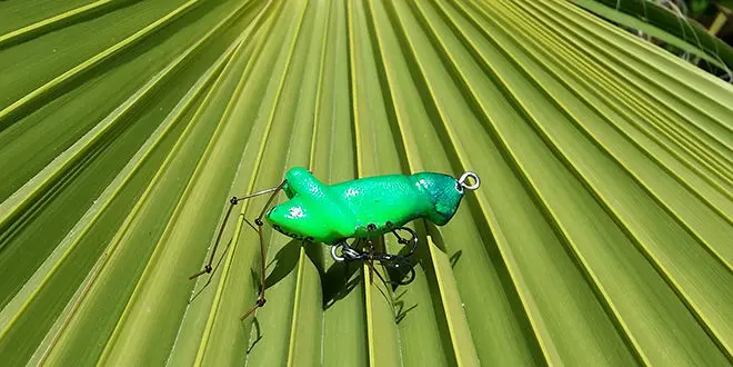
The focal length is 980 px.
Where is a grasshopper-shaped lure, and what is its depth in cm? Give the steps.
Position in the image: (355, 214)
Edges: (218, 236), (478, 187)
Apparent size = √((478 - 218)² + (236 - 187)²) = 265 px
True size ≈ 5.8 cm
Depth = focal length × true size / apparent size = 980 × 5.8 / 265 = 21.4 cm
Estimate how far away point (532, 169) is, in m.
0.24
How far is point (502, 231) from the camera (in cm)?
23.2
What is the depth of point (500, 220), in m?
0.23
